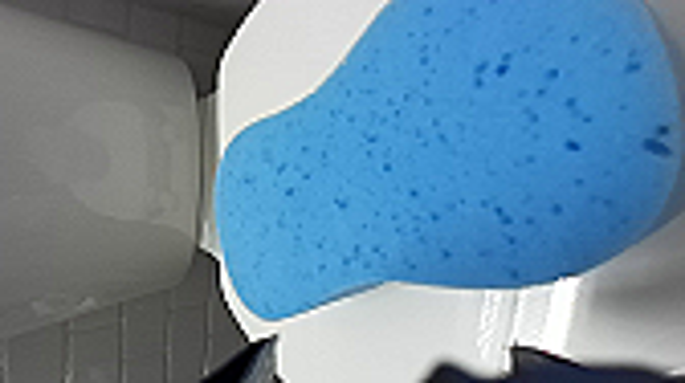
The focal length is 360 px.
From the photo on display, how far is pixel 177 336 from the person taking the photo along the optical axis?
28.08 inches

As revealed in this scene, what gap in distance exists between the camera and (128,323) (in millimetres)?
645

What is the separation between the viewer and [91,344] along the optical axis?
1.997 ft

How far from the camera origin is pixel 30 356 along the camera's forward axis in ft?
1.814

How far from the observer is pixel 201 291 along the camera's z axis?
0.734m

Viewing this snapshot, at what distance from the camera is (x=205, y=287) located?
29.07 inches

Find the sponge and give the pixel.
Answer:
(450,152)

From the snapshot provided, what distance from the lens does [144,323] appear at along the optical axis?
66.5 centimetres

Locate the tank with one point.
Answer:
(91, 152)

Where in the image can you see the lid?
(336, 340)

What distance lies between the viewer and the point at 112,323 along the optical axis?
0.626 meters

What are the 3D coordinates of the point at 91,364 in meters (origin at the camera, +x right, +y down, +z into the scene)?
(-0.419, 0.296, 0.614)

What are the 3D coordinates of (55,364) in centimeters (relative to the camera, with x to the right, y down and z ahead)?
(-45.4, 27.9, 57.8)
